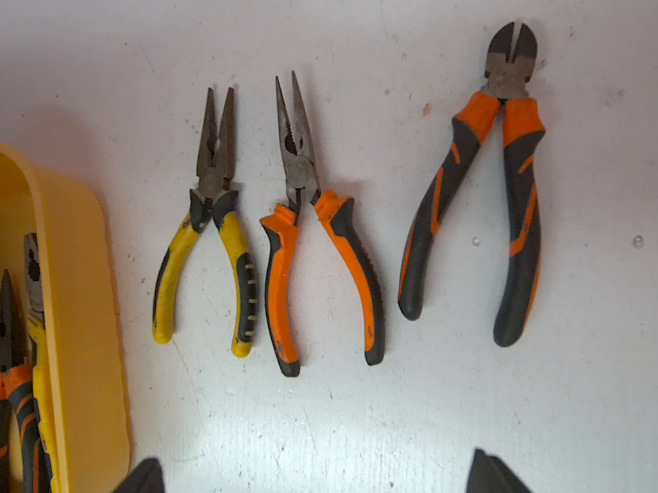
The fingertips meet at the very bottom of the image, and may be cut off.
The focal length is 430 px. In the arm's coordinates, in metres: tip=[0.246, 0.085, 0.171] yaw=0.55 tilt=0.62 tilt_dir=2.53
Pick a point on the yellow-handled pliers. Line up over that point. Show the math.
Yellow-handled pliers: at (213, 202)
Spot straight below the gripper: (406, 357)
Error right in the picture ≈ -0.122 m
Error up in the picture ≈ 0.088 m
Picture right, in the arm's axes = (cos(yaw), sin(yaw)) = (cos(0.55), sin(0.55)) = (0.853, 0.523)
Picture up, in the arm's axes = (-sin(yaw), cos(yaw)) = (-0.523, 0.853)
Move = error right × picture right + error up × picture up = -0.122 × (0.853, 0.523) + 0.088 × (-0.523, 0.853) = (-0.150, 0.011) m
New position = tip + move = (0.246, 0.085) + (-0.150, 0.011) = (0.096, 0.096) m
Length of the move = √((-0.150)² + 0.011²) = 0.150 m
Lined up to begin with (within 0.02 m)? 0.150 ≥ 0.02, so no
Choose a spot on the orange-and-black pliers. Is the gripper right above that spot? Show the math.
Orange-and-black pliers: at (333, 208)
Spot straight below the gripper: (406, 357)
Error right in the picture ≈ -0.038 m
Error up in the picture ≈ 0.080 m
Picture right, in the arm's axes = (cos(yaw), sin(yaw)) = (cos(0.55), sin(0.55)) = (0.853, 0.523)
Picture up, in the arm's axes = (-sin(yaw), cos(yaw)) = (-0.523, 0.853)
Move = error right × picture right + error up × picture up = -0.038 × (0.853, 0.523) + 0.080 × (-0.523, 0.853) = (-0.074, 0.048) m
New position = tip + move = (0.246, 0.085) + (-0.074, 0.048) = (0.172, 0.133) m
Length of the move = √((-0.074)² + 0.048²) = 0.088 m
Lined up (within 0.02 m)? 0.088 ≥ 0.02, so no
